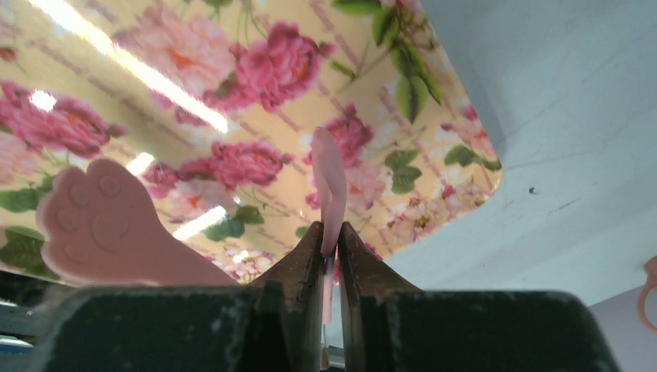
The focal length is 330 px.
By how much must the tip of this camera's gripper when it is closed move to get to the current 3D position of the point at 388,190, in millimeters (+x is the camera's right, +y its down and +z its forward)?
(33, -16, 42)

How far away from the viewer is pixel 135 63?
0.11 meters

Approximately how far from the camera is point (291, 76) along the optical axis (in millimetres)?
129

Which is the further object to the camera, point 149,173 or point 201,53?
point 149,173

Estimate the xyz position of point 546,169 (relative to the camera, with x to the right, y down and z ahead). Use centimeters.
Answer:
(13.9, -1.1, 21.5)

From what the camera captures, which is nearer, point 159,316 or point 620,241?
point 159,316

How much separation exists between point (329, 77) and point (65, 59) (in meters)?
0.09

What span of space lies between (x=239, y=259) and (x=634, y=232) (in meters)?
0.36

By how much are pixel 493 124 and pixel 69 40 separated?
0.18 meters

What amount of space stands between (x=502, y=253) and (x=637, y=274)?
266mm

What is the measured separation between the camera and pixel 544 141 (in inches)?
7.66

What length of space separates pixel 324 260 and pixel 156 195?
0.289ft

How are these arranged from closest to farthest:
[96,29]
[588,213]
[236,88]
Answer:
[96,29] < [236,88] < [588,213]

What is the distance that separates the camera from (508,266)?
313mm

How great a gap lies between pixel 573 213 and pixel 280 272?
27.1cm

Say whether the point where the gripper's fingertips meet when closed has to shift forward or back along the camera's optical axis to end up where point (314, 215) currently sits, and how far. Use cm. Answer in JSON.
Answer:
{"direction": "forward", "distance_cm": 4.2}

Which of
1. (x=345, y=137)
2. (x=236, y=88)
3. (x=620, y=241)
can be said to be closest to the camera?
(x=236, y=88)

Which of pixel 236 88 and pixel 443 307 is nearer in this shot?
pixel 443 307

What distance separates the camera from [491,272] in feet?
1.03

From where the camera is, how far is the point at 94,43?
0.11 meters

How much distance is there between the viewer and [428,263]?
0.900 ft

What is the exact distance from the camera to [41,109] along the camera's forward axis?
0.388 ft

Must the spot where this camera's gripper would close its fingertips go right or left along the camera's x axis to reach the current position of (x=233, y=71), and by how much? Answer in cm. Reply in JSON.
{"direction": "left", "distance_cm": 3.5}

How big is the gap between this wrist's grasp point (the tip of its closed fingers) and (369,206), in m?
0.05

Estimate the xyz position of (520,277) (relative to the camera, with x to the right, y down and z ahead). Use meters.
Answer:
(0.193, 0.093, 0.339)

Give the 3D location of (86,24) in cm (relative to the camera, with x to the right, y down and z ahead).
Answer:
(-7.6, -5.0, 10.2)

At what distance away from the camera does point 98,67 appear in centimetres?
11.2
